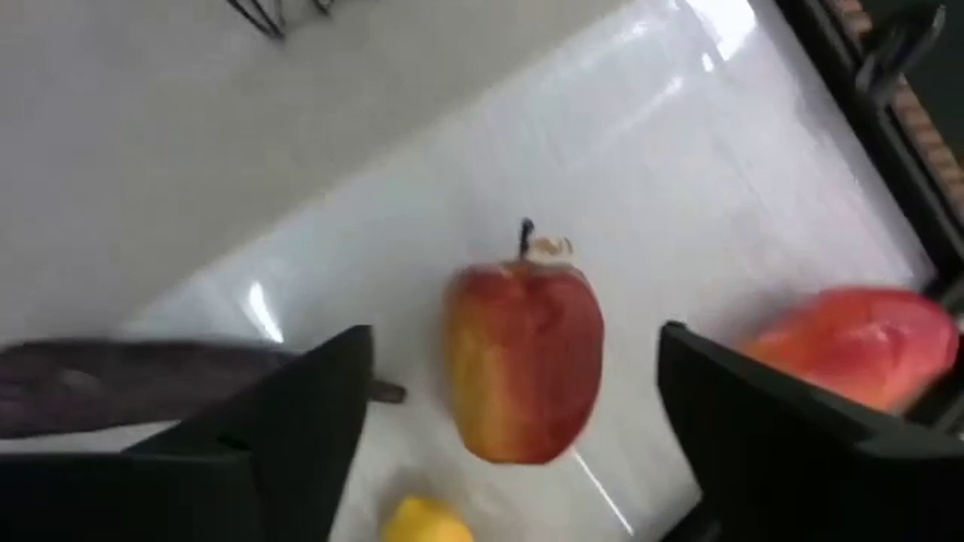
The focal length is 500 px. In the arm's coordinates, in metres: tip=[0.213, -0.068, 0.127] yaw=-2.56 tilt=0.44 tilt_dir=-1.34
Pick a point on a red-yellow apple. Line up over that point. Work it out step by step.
Red-yellow apple: pixel (523, 359)
Spot straight below the gripper: (477, 331)
Gap right in the picture ~ 0.016 m
Gap up in the picture ~ -0.010 m
Picture right, in the arm's axes = (cos(yaw), sin(yaw)) = (cos(-2.56), sin(-2.56)) = (-0.836, -0.549)
Picture up, in the arm's axes = (-sin(yaw), cos(yaw)) = (0.549, -0.836)
Move = gap right * picture right + gap up * picture up = 0.016 * (-0.836, -0.549) + (-0.010) * (0.549, -0.836) = (-0.019, 0.000) m
Goal = tip + move = (0.213, -0.068) + (-0.019, 0.000) = (0.194, -0.068) m
Distance to move = sqrt((-0.019)**2 + 0.000**2) = 0.019 m
Lined up already (within 0.02 m)? 0.019 < 0.02, so yes
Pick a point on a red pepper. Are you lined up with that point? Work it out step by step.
Red pepper: pixel (851, 345)
Spot straight below the gripper: (477, 331)
Gap right in the picture ~ 0.180 m
Gap up in the picture ~ -0.010 m
Picture right, in the arm's axes = (cos(yaw), sin(yaw)) = (cos(-2.56), sin(-2.56)) = (-0.836, -0.549)
Picture up, in the arm's axes = (-sin(yaw), cos(yaw)) = (0.549, -0.836)
Move = gap right * picture right + gap up * picture up = 0.180 * (-0.836, -0.549) + (-0.010) * (0.549, -0.836) = (-0.156, -0.090) m
Goal = tip + move = (0.213, -0.068) + (-0.156, -0.090) = (0.057, -0.158) m
Distance to move = sqrt((-0.156)**2 + (-0.090)**2) = 0.180 m
Lined up (within 0.02 m)? 0.180 >= 0.02, so no
